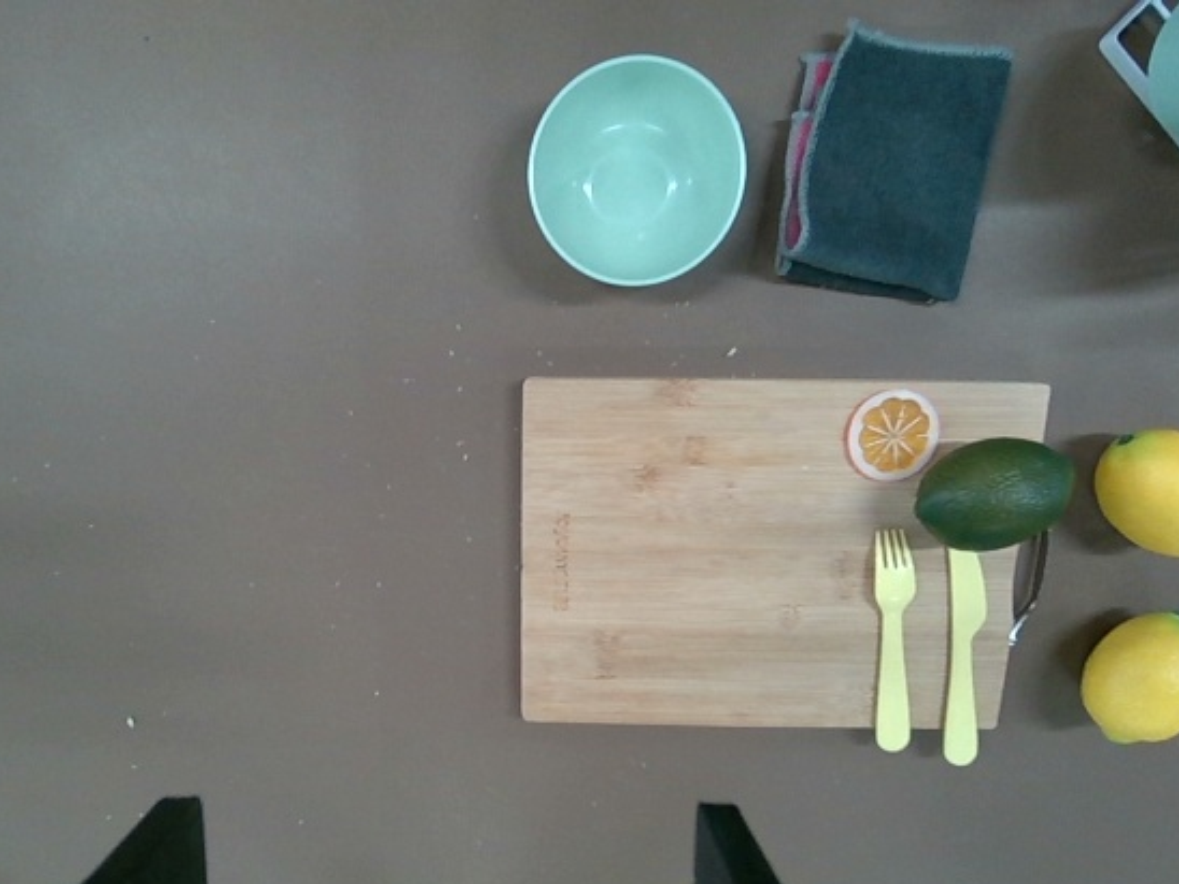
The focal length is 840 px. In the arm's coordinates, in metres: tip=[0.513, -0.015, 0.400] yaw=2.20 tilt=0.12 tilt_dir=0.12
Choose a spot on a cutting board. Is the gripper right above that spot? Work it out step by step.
Cutting board: pixel (723, 549)
Going straight down, the gripper lands at: (524, 480)
Offset right in the picture ≈ 0.130 m
Offset up in the picture ≈ -0.047 m
Picture right, in the arm's axes = (cos(yaw), sin(yaw)) = (cos(2.20), sin(2.20)) = (-0.589, 0.808)
Picture up, in the arm's axes = (-sin(yaw), cos(yaw)) = (-0.808, -0.589)
Move = offset right × picture right + offset up × picture up = 0.130 × (-0.589, 0.808) + (-0.047) × (-0.808, -0.589) = (-0.039, 0.133) m
Goal = tip + move = (0.513, -0.015) + (-0.039, 0.133) = (0.474, 0.118) m
Length of the move = √((-0.039)² + 0.133²) = 0.139 m
Lined up (within 0.02 m)? 0.139 ≥ 0.02, so no
